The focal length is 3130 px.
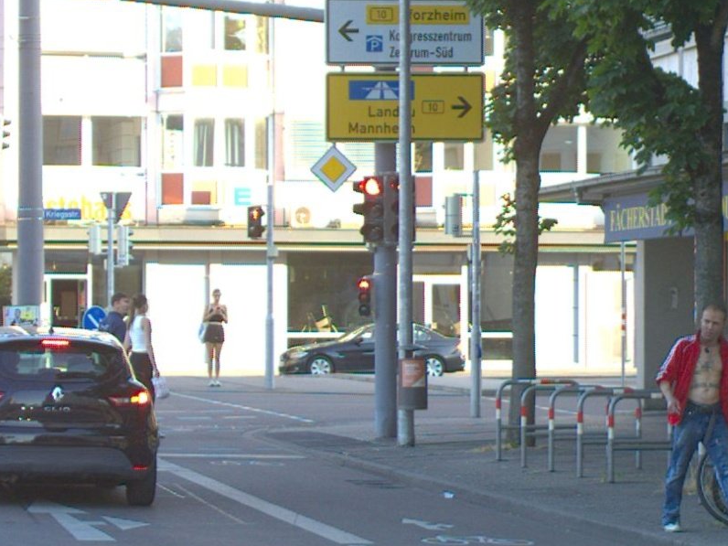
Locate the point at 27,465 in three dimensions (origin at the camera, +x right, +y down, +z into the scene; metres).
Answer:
(-2.65, 1.51, 24.76)

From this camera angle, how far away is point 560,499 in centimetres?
2588

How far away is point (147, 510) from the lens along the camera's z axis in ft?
79.7

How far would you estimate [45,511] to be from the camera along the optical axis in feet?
77.9

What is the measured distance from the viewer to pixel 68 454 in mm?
24806

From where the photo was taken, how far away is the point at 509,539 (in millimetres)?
22434

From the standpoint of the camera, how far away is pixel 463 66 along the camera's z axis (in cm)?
3812

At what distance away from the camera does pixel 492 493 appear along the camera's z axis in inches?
1082

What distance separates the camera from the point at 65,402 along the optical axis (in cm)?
2485

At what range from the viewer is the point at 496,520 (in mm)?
24232
